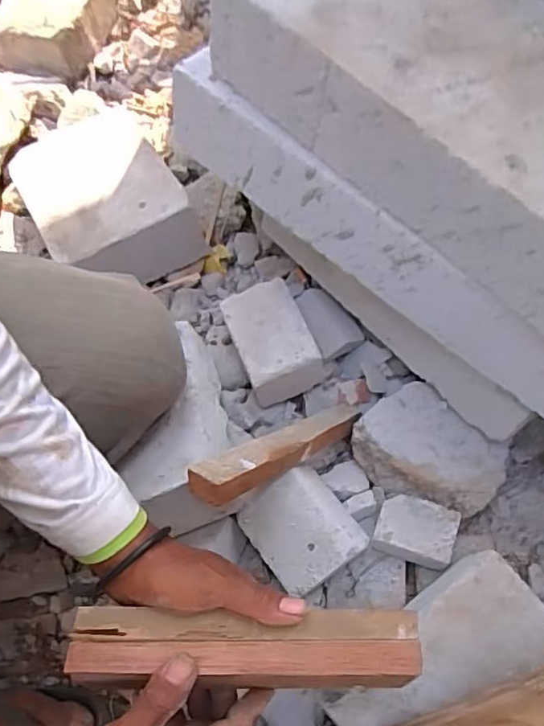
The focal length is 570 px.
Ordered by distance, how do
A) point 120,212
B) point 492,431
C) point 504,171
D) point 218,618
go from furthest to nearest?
1. point 120,212
2. point 492,431
3. point 504,171
4. point 218,618

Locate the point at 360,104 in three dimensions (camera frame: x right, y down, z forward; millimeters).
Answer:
(68, -183, 487)

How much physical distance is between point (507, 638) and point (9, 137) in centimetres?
80.6

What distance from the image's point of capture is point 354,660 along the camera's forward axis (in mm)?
330

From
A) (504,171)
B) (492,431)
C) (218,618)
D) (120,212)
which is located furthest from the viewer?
(120,212)

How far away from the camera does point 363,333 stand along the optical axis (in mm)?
660

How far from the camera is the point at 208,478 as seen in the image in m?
0.439

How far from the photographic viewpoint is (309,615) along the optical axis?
1.149 ft

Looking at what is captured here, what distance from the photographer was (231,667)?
327 mm

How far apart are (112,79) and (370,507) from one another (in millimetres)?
735

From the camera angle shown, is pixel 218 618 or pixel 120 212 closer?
pixel 218 618

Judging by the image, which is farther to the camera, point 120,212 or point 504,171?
point 120,212

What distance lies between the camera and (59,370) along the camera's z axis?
41.8cm

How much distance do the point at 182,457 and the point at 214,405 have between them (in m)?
0.102

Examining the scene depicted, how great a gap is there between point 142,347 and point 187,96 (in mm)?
274

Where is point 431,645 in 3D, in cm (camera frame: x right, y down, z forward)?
(13.4, 23.7, 42.9)

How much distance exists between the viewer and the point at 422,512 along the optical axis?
54.4 centimetres

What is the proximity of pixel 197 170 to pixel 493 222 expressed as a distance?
0.460 m

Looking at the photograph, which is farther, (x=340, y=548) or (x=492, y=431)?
(x=492, y=431)

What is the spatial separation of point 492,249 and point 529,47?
19.4cm

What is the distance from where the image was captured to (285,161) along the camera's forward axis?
1.849 ft

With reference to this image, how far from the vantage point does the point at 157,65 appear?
0.952m

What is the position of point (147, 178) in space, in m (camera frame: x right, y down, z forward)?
(-0.140, -0.192, 0.714)
